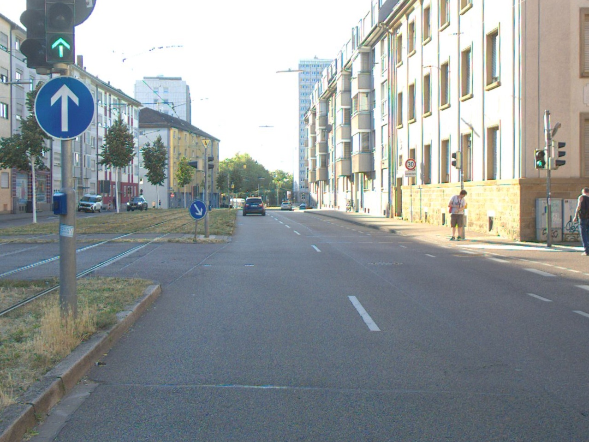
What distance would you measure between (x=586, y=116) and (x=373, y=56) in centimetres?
2735

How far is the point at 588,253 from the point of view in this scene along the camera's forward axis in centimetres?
2047

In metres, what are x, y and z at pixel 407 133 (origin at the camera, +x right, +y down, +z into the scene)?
(6.34, -4.72, 42.12)

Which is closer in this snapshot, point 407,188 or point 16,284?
point 16,284

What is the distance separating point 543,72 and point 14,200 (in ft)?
164

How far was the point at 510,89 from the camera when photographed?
26277 millimetres

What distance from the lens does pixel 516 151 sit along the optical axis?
1024 inches

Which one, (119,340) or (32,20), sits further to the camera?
(119,340)

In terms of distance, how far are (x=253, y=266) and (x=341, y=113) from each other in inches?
1922

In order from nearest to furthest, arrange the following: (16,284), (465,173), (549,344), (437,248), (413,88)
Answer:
(549,344) → (16,284) → (437,248) → (465,173) → (413,88)

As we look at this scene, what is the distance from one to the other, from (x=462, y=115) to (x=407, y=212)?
11117 mm

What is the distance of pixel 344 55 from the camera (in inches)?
2624

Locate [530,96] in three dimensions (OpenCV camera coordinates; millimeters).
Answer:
(7975, -4035, 25453)

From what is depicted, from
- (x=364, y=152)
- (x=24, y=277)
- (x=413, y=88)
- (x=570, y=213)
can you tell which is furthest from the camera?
(x=364, y=152)

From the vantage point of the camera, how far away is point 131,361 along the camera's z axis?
6.84 m

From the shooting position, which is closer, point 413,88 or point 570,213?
point 570,213

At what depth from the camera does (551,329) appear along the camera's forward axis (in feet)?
29.4

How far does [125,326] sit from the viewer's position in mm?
7957

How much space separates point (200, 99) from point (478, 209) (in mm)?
14086

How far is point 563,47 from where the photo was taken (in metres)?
25.4

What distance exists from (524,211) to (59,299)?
61.8 feet

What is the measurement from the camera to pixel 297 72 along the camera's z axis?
140ft

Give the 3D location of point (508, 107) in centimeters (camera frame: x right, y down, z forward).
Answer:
(753, -381, 2642)
